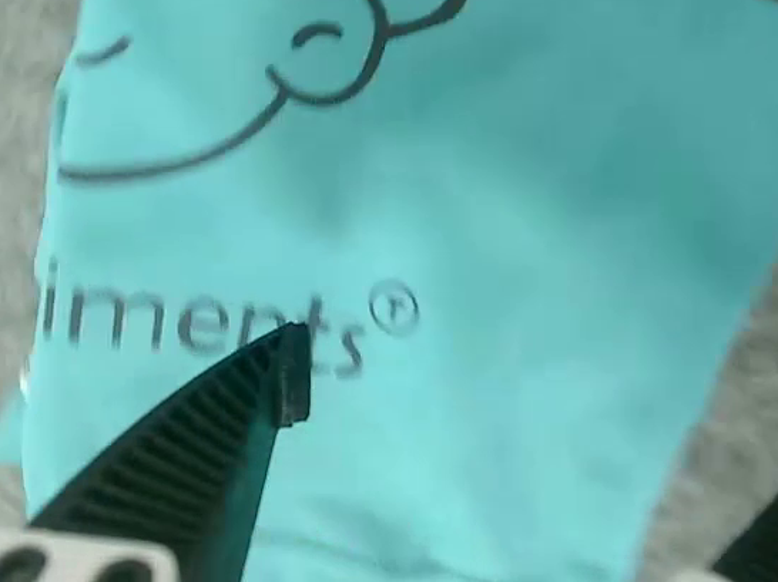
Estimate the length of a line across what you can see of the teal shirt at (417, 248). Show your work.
Real size: about 17.4 cm
Opposite edges: (46, 184), (748, 305)
Size in the image = sqrt((748 - 46)^2 + (305 - 184)^2) = 712 px
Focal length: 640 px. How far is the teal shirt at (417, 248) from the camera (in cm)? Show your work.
Distance = focal length * real size / size in the image = 640 * 17.4 / 712 = 15.6 cm
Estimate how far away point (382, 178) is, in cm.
15.4
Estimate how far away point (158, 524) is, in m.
0.08
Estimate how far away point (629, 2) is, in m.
0.14
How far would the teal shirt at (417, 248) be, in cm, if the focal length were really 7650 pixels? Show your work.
Distance = focal length * real size / size in the image = 7650 * 17.4 / 712 = 187.0 cm
